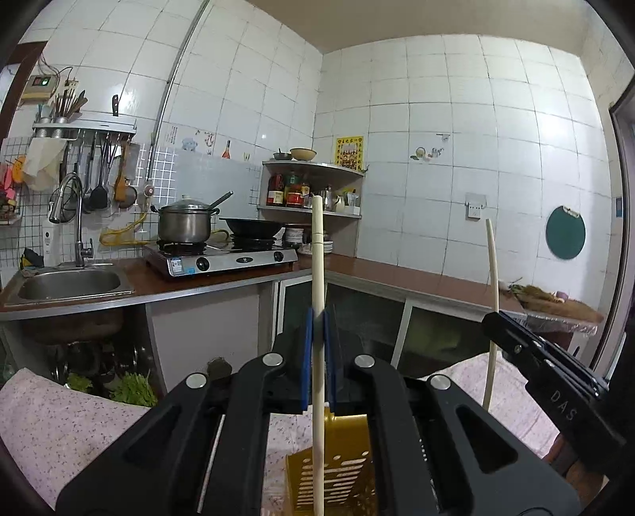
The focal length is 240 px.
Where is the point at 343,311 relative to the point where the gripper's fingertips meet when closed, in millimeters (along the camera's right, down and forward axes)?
(145, 286, 1200)

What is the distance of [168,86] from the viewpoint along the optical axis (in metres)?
0.916

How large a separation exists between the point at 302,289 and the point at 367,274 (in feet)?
1.182

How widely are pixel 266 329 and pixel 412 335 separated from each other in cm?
70.6

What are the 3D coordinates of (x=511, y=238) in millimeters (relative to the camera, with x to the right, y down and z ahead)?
(1228, -92, 1190)

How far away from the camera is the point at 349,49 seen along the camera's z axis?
172.4 centimetres

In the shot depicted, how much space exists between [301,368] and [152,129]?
54.92 inches

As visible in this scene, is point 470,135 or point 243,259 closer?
point 243,259

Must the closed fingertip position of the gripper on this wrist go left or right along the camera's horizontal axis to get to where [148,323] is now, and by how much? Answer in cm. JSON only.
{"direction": "left", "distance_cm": 55.0}

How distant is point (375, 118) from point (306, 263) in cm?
125.6

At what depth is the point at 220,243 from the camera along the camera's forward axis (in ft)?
4.155

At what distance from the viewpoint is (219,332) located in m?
0.952

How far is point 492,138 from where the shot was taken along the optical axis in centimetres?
119.2

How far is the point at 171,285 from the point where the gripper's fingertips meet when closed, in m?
0.786

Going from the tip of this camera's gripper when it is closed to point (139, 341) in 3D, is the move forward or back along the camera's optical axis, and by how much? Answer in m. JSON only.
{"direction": "forward", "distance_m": 0.543}

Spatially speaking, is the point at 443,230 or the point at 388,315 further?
the point at 443,230

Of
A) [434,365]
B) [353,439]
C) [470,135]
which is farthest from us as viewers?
[470,135]

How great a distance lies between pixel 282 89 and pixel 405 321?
1840 millimetres

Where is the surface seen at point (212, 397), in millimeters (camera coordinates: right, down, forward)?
(-33, 45, 62)

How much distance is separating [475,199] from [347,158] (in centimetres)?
102.0

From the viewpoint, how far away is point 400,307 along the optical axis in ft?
3.598

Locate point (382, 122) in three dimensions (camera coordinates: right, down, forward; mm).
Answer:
(502, -1000, 1646)

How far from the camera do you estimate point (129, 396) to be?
24.01 inches

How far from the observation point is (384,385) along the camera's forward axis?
0.214ft

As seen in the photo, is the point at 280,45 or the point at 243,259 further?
the point at 280,45

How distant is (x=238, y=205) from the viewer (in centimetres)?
154.7

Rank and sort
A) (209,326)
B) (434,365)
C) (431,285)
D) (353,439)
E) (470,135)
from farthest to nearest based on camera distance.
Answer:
(470,135) > (431,285) > (434,365) > (209,326) > (353,439)
